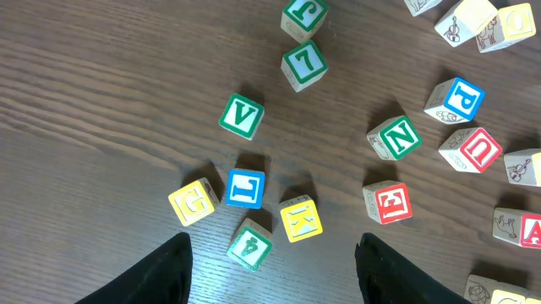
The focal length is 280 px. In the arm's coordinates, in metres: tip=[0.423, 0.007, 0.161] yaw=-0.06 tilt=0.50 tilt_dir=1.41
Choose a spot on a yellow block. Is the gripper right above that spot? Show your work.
Yellow block: pixel (299, 214)
Spot straight below the gripper: (262, 198)
Error right in the picture: about 0.032 m
Error up in the picture: about -0.013 m
Picture right, in the arm's axes = (cos(yaw), sin(yaw)) = (cos(-0.06), sin(-0.06)) = (0.998, -0.060)
Picture up, in the arm's axes = (-sin(yaw), cos(yaw)) = (0.060, 0.998)
Move = error right * picture right + error up * picture up = 0.032 * (0.998, -0.060) + (-0.013) * (0.060, 0.998) = (0.031, -0.015) m
Target = tip + move = (0.423, 0.007) + (0.031, -0.015) = (0.454, -0.008) m
Distance to move = sqrt(0.031^2 + (-0.015)^2) = 0.034 m
Lined up (within 0.02 m)? 0.034 >= 0.02, so no
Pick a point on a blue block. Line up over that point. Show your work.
Blue block: pixel (247, 181)
Spot straight below the gripper: (262, 198)
Error right in the picture: about -0.013 m
Error up in the picture: about 0.015 m
Picture right, in the arm's axes = (cos(yaw), sin(yaw)) = (cos(-0.06), sin(-0.06)) = (0.998, -0.060)
Picture up, in the arm's axes = (-sin(yaw), cos(yaw)) = (0.060, 0.998)
Move = error right * picture right + error up * picture up = -0.013 * (0.998, -0.060) + 0.015 * (0.060, 0.998) = (-0.012, 0.016) m
Target = tip + move = (0.423, 0.007) + (-0.012, 0.016) = (0.411, 0.023) m
Distance to move = sqrt((-0.012)^2 + 0.016^2) = 0.02000 m
Lined up before the move (within 0.02 m)? 0.02000 >= 0.02, so no
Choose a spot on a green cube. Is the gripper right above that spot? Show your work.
Green cube: pixel (243, 114)
Spot straight below the gripper: (262, 198)
Error right in the picture: about -0.017 m
Error up in the picture: about 0.071 m
Picture right, in the arm's axes = (cos(yaw), sin(yaw)) = (cos(-0.06), sin(-0.06)) = (0.998, -0.060)
Picture up, in the arm's axes = (-sin(yaw), cos(yaw)) = (0.060, 0.998)
Move = error right * picture right + error up * picture up = -0.017 * (0.998, -0.060) + 0.071 * (0.060, 0.998) = (-0.013, 0.072) m
Target = tip + move = (0.423, 0.007) + (-0.013, 0.072) = (0.410, 0.079) m
Distance to move = sqrt((-0.013)^2 + 0.072^2) = 0.073 m
Lined up (within 0.02 m)? 0.073 >= 0.02, so no
